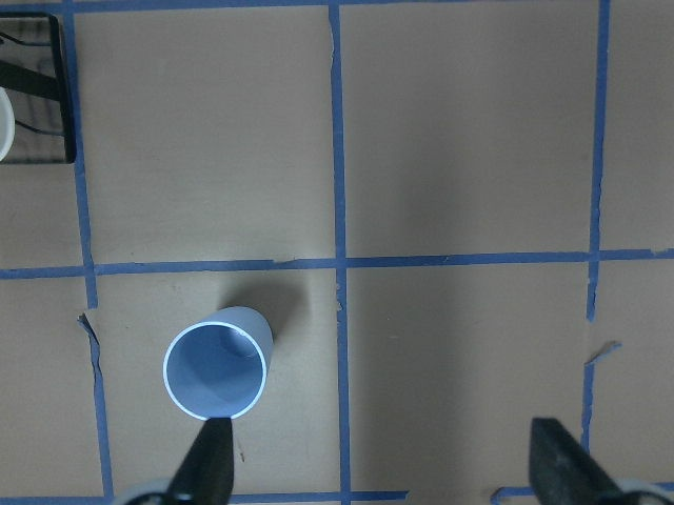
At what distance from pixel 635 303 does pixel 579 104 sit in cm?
19.7

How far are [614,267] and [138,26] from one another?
494 mm

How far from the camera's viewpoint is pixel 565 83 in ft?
1.46

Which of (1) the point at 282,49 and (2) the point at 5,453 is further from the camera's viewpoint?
(2) the point at 5,453

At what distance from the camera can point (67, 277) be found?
0.47 metres

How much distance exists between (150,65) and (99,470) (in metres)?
0.40

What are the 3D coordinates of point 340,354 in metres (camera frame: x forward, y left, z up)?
(0.477, -0.001, -0.097)

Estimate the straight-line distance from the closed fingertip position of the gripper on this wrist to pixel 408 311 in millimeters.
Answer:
315

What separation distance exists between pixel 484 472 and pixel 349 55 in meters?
0.43

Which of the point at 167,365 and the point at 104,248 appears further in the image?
the point at 104,248

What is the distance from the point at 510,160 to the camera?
1.486ft

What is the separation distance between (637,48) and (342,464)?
48.1 cm

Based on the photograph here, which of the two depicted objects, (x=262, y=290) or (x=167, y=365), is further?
(x=262, y=290)

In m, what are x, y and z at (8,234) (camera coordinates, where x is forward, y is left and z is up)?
(0.462, 0.314, 0.019)

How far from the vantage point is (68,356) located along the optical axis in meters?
0.48

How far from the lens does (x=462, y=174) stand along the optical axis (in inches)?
17.90

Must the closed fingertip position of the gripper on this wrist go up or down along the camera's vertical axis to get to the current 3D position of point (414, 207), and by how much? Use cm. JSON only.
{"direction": "up", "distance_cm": 10.1}

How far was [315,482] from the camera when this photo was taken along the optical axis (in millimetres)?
493

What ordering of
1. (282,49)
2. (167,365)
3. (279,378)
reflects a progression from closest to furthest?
(167,365) → (282,49) → (279,378)

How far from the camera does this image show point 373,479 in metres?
0.49

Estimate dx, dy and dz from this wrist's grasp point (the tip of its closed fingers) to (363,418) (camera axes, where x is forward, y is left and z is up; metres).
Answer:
(0.324, -0.011, -0.105)

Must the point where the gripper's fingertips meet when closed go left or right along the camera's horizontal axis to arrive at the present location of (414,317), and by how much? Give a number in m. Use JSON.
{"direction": "right", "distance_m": 0.060}

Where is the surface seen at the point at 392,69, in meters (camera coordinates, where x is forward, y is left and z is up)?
(0.443, -0.048, 0.168)

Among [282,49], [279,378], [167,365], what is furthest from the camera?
[279,378]

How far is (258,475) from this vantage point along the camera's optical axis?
0.49 meters

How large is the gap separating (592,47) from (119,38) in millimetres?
427

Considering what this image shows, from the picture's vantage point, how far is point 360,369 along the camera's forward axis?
479 millimetres
